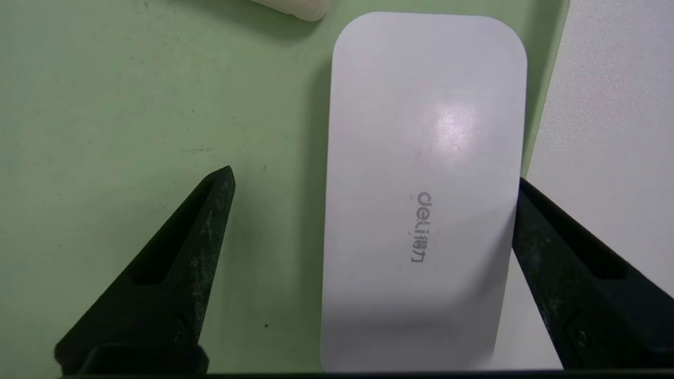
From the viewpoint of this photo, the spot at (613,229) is 13.9 cm away.
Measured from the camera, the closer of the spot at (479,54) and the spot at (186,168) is the spot at (479,54).
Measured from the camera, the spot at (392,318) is 10.6 cm away.
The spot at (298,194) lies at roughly 13.7 cm from the camera.
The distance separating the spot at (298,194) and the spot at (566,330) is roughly 9.6 cm.
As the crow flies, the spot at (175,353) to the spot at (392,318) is 6.6 cm.
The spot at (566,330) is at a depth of 8.0 cm.
